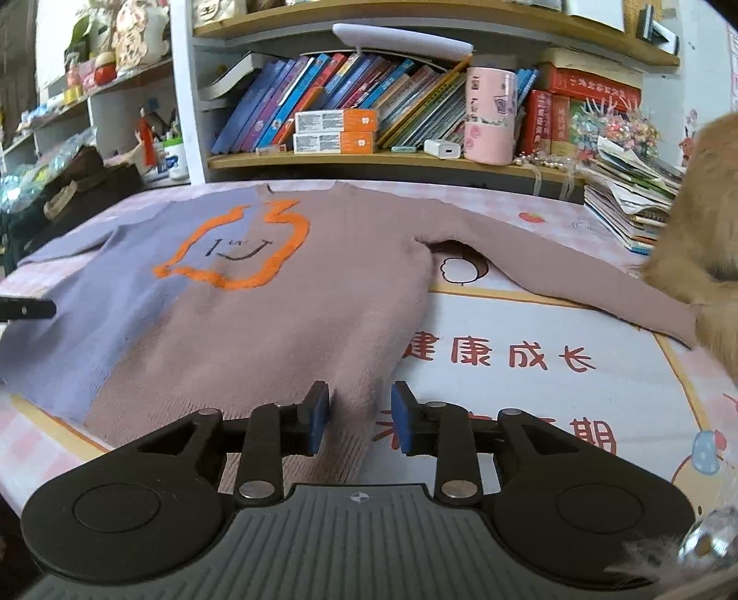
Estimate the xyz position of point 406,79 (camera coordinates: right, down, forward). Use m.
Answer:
(0.089, -0.406, 0.512)

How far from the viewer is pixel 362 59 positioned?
0.507 metres

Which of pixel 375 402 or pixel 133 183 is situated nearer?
pixel 375 402

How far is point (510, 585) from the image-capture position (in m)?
0.033

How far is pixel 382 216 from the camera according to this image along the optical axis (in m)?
0.354

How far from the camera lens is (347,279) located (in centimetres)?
23.5

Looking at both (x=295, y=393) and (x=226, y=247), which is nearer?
(x=295, y=393)

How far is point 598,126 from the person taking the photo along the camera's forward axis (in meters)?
0.433

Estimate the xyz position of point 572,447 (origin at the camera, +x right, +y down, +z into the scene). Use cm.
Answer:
(4.9, 3.2, 6.3)

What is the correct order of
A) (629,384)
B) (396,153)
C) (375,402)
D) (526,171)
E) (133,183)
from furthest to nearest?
(133,183) → (396,153) → (526,171) → (629,384) → (375,402)

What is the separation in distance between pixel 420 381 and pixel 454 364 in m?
0.025

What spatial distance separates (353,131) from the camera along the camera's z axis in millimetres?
537

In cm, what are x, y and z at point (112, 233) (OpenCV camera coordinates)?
(-33.3, -10.2, 37.8)

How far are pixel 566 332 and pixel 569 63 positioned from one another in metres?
0.539

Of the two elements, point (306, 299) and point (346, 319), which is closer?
point (346, 319)

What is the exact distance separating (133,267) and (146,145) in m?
0.509

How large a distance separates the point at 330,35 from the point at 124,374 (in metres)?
0.704

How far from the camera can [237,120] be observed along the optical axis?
2.016 feet

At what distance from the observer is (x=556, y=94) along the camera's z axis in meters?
0.485

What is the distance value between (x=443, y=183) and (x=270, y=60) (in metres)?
0.433

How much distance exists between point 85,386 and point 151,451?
16.5 centimetres

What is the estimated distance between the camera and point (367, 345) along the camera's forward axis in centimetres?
17.1

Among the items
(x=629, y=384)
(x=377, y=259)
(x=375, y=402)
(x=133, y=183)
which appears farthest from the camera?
(x=133, y=183)
